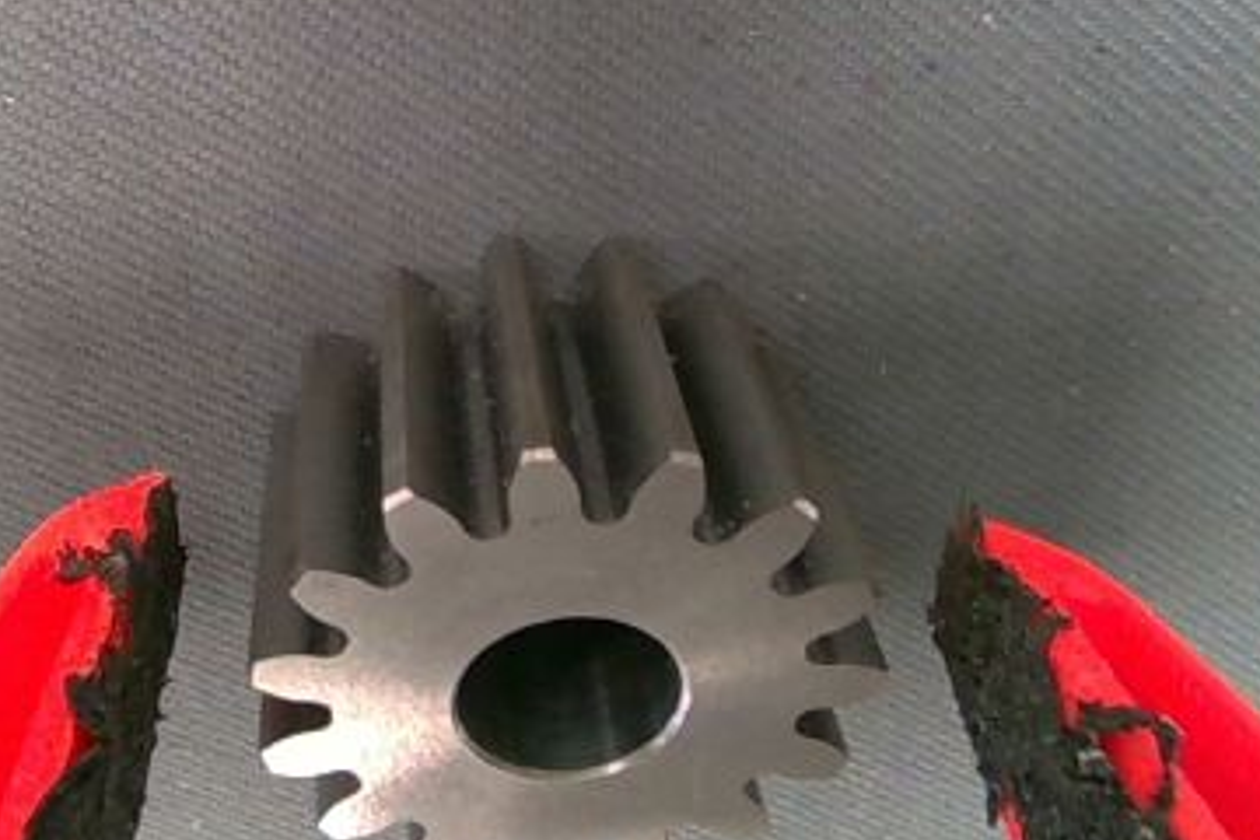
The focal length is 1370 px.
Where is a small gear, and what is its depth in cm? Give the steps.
Position in the image: (565, 600)
Opposite edges: (257, 600), (848, 528)
Size in the image = sqrt((848 - 257)^2 + (600 - 528)^2) = 595 px
Actual size ≈ 3.8 cm
Distance = focal length * actual size / size in the image = 1370 * 3.8 / 595 = 8.7 cm
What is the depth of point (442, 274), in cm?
10.4
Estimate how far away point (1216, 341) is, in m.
0.111
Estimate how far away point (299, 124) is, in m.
0.097
